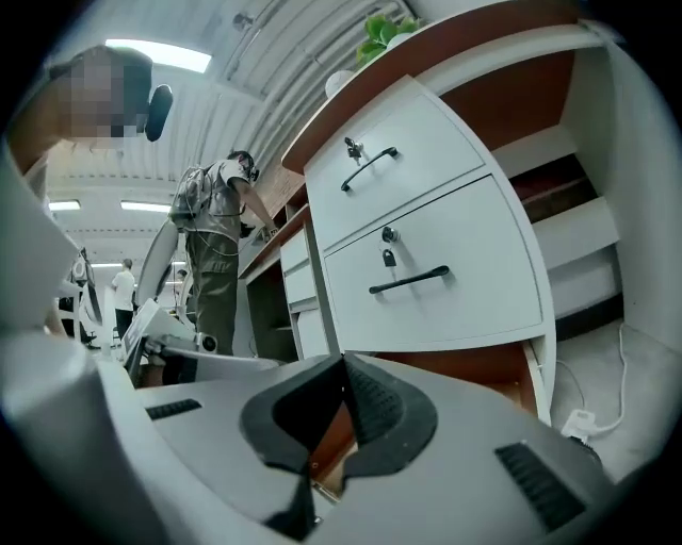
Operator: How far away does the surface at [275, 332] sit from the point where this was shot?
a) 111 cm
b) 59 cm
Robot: a)
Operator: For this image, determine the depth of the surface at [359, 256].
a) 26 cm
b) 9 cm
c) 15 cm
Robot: a)
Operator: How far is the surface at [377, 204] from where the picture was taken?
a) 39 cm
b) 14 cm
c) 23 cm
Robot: c)
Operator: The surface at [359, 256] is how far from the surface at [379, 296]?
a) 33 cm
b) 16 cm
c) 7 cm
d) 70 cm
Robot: c)
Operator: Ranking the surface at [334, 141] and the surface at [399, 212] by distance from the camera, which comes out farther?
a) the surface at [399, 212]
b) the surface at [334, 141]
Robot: b)
